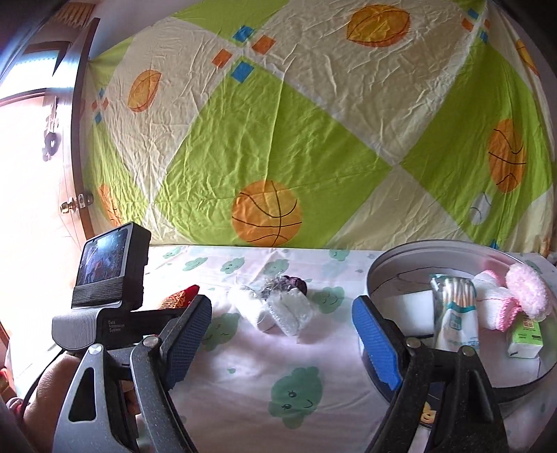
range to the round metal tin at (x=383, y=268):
26 centimeters
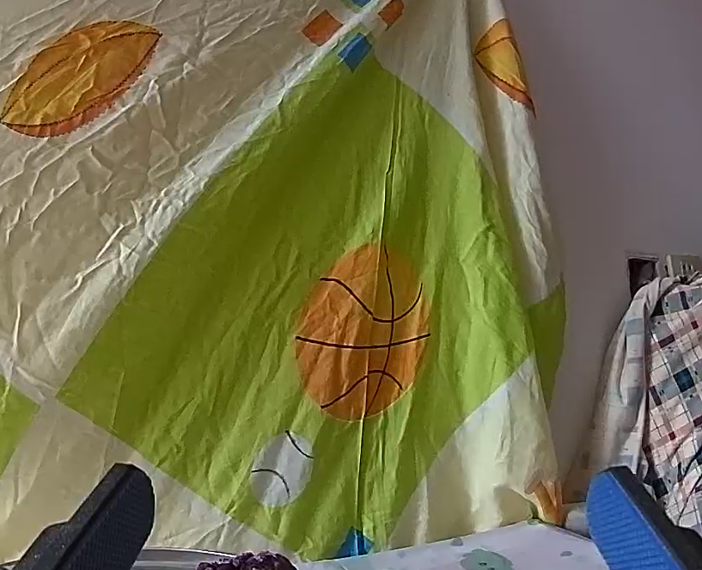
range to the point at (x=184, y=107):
45 centimeters
